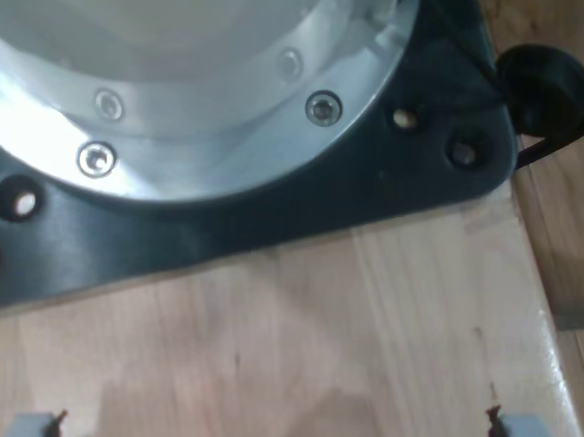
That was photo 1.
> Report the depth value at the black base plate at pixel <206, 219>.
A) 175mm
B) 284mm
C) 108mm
A) 175mm
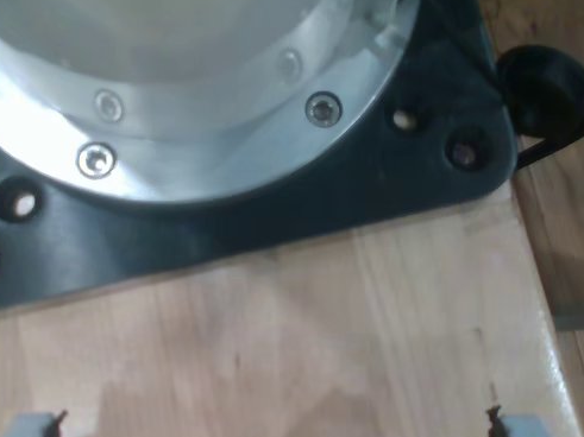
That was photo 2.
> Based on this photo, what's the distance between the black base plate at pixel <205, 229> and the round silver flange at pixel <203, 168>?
17mm.
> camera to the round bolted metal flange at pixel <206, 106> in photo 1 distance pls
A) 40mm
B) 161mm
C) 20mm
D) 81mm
B) 161mm
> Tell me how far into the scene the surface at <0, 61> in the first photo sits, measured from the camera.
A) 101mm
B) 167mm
B) 167mm
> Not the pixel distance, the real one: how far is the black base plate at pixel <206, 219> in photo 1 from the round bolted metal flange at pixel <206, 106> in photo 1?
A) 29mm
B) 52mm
A) 29mm
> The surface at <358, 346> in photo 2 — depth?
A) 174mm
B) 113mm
A) 174mm
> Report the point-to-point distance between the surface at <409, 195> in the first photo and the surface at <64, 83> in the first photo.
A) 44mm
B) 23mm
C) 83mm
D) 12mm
C) 83mm
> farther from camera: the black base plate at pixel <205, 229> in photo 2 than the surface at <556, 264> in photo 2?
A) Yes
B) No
B) No
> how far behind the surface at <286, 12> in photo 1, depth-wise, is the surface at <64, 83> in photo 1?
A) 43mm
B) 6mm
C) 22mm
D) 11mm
C) 22mm
